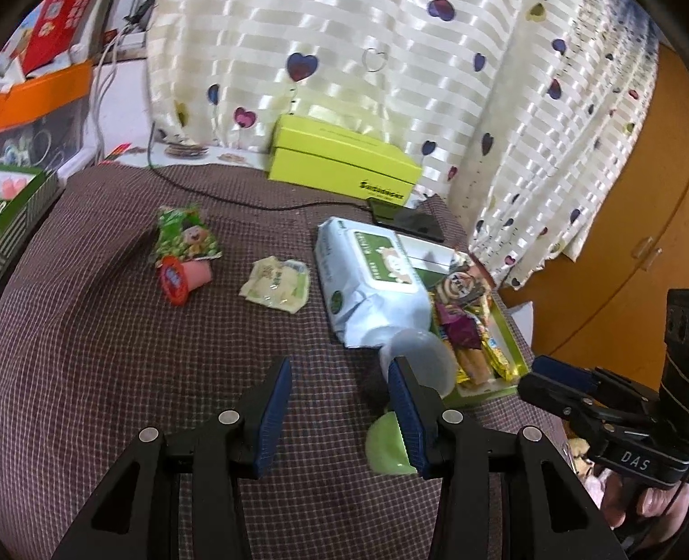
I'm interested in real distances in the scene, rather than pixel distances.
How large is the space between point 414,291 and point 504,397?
20.3 cm

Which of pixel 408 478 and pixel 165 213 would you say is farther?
pixel 165 213

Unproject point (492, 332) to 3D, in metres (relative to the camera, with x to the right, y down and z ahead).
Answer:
(0.222, 0.075, 0.368)

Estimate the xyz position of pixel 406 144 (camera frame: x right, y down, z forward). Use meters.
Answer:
(0.149, -0.325, 0.600)

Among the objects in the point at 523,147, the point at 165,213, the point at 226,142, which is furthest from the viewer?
the point at 523,147

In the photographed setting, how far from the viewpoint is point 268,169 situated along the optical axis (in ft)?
1.49

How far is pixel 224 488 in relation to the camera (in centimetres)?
4.7

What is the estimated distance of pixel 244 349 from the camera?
0.744 ft

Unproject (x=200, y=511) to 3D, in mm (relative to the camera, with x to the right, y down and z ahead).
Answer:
(-32, 51, 39)

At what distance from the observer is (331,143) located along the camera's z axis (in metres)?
0.43

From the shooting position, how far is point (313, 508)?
15.3 centimetres

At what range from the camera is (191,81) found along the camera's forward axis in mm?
358

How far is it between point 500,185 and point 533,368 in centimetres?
67.1

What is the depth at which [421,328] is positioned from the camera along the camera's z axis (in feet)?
0.89

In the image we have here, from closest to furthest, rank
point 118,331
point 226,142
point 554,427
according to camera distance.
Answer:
point 118,331 < point 554,427 < point 226,142

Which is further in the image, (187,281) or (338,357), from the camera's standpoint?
(338,357)

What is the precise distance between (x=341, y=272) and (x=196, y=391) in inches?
6.92

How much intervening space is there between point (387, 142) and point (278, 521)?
68.1 cm

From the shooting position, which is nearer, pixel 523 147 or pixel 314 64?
pixel 314 64

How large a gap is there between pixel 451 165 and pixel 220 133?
0.58 meters

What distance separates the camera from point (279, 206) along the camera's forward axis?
1.317 ft

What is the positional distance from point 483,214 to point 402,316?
1.747ft

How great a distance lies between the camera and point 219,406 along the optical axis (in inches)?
7.26
